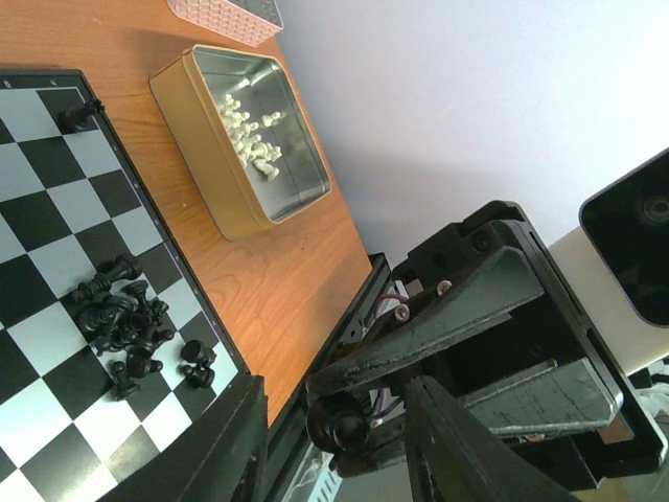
Guess how far the shallow metal tin at 204,157 is from the lens. A rough figure will do.
Answer: Approximately 39 centimeters.
How far off is the point at 111,138 from whoever took this picture? A rough figure will do.
Answer: Approximately 31 centimeters.
Depth-wise, the point at 658,275 or the point at 315,315: which comes first?
Answer: The point at 658,275.
Along the viewing direction, how far away is the point at 84,368? A rough figure will do.
Answer: Approximately 25 centimeters.
Under 55 centimeters from the camera, the point at 104,361?
Answer: Yes.
Which is closer: the point at 388,265, the point at 142,75?
Answer: The point at 142,75.
